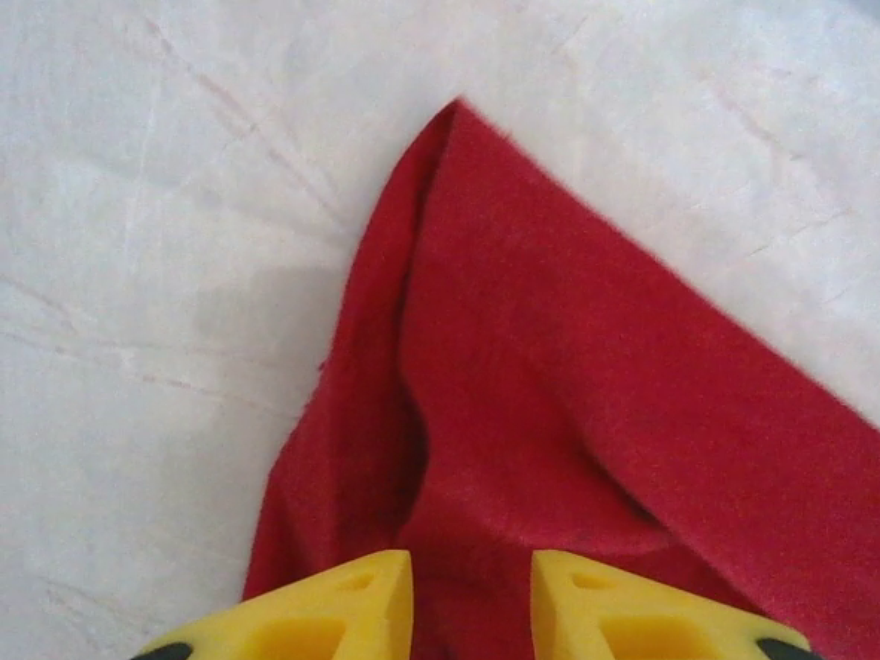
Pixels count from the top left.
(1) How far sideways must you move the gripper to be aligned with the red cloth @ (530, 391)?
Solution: Right: 1.4 centimeters.
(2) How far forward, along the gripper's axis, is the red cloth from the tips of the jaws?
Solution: 5.1 centimeters.
